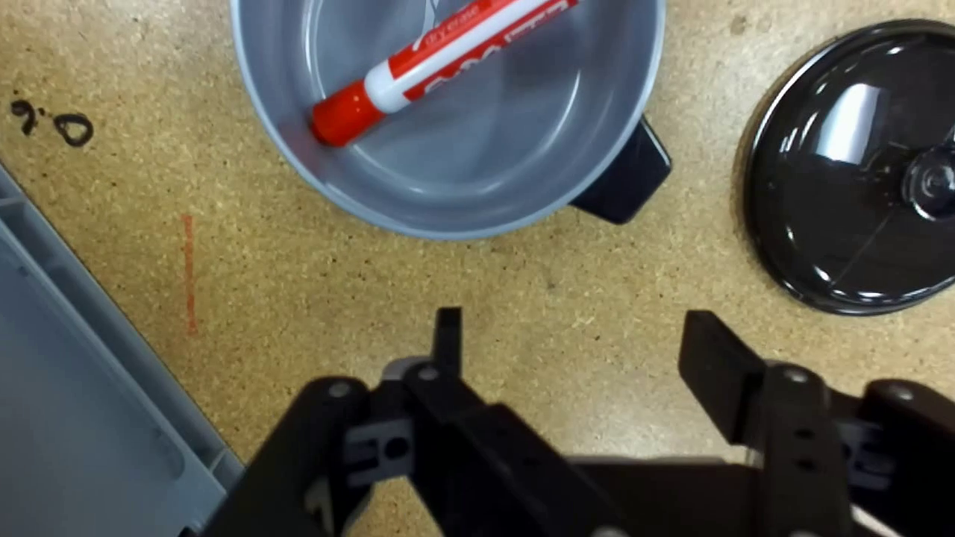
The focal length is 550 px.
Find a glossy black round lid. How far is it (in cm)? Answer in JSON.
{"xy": [836, 201], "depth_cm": 22.0}
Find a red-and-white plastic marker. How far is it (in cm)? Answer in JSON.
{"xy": [444, 65], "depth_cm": 18.0}
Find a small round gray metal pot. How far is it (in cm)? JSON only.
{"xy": [477, 154], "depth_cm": 22.0}
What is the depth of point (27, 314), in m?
0.209
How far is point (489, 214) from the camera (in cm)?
19.4
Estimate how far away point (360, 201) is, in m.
0.181
